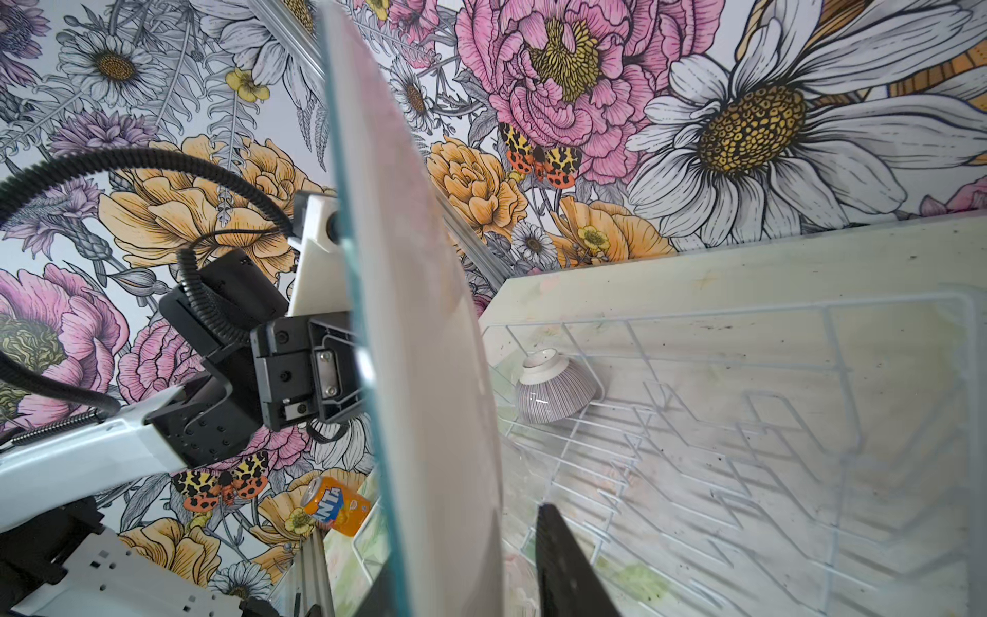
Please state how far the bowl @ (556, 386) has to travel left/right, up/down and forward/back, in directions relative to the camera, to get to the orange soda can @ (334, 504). left by 0.350 metres, down by 0.221 metres, forward by 0.183 metres
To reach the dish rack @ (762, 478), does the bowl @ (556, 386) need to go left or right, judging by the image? right
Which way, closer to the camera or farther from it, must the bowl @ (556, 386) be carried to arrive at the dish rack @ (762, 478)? closer
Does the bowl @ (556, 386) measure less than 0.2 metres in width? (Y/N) Y
